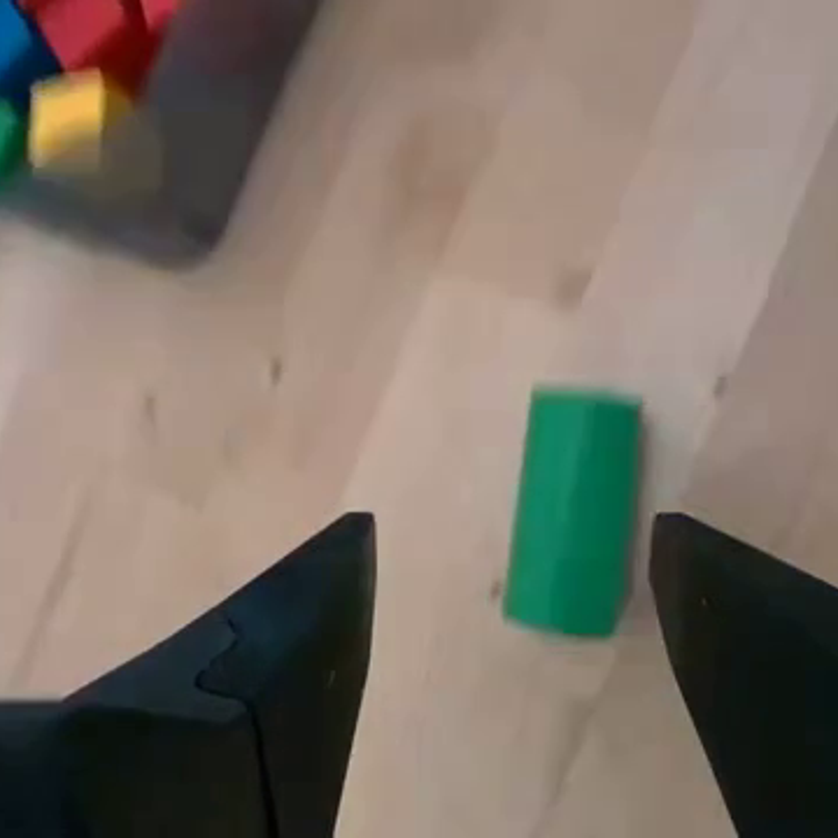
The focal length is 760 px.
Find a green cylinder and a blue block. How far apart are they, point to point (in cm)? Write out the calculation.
Green cylinder: at (580, 466), depth: about 18.4 cm
Blue block: at (1, 50), depth: about 26.3 cm
Offset across the image: about 23.6 cm
Depth offset = 26.3 - 18.4 = 7.9 cm
Distance = sqrt(offset across the image^2 + depth offset^2) = sqrt(23.6^2 + 7.9^2) = 24.9 cm
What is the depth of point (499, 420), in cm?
22.3
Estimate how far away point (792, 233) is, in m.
0.20
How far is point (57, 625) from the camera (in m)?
0.26
